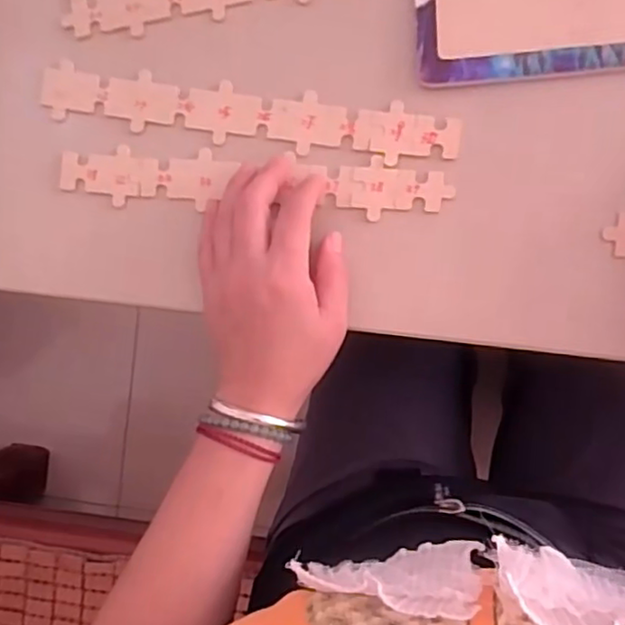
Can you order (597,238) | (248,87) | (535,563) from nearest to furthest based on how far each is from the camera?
1. (535,563)
2. (597,238)
3. (248,87)

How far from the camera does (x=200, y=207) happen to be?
0.419 metres

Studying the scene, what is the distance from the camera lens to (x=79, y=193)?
1.428 ft

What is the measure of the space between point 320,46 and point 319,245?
0.125 meters

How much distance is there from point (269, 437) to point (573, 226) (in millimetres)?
217

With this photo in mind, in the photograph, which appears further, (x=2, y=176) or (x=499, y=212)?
(x=2, y=176)

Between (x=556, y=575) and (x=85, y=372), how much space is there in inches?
38.88

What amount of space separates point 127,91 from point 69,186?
7.1 centimetres

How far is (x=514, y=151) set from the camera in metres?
0.385

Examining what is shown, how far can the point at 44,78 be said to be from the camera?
0.452 m

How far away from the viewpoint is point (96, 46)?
17.58 inches

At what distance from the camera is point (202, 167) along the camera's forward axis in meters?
0.423

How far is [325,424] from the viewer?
1.576ft

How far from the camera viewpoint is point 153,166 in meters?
0.431

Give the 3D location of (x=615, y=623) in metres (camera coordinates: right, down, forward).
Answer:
(0.113, 0.116, 0.218)

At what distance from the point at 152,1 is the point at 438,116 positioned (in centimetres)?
19.8

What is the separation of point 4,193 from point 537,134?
33.9 centimetres

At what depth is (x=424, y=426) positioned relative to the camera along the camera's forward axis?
470 mm

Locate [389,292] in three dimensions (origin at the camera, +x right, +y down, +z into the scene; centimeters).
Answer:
(4.8, -1.1, 39.3)

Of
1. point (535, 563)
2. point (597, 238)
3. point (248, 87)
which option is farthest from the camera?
point (248, 87)

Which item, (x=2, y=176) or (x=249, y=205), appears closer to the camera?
(x=249, y=205)

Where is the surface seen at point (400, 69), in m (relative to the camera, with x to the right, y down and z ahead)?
(0.054, -0.143, 0.401)
